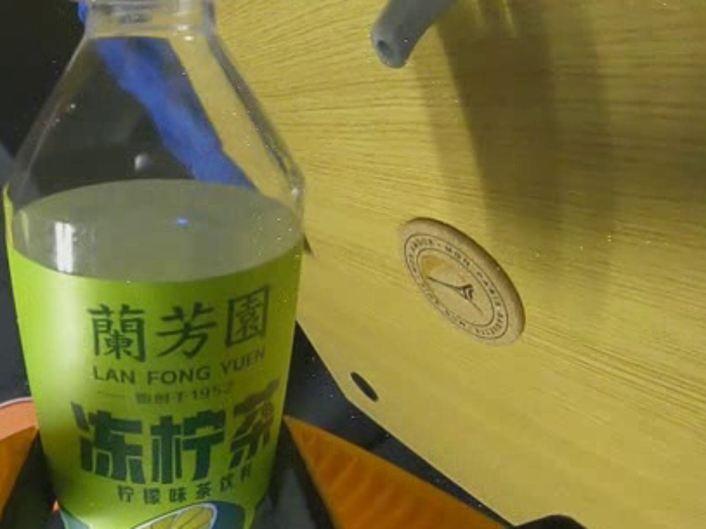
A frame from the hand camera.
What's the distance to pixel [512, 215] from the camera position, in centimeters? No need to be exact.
Roughly 25 cm
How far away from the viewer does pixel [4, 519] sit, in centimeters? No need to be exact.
Roughly 8 cm
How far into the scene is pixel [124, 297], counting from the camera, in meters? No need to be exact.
Roughly 0.08 m
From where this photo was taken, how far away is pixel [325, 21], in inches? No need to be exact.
Roughly 10 in
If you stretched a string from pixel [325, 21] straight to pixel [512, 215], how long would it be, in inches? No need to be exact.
Roughly 5 in
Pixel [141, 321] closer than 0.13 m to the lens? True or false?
True
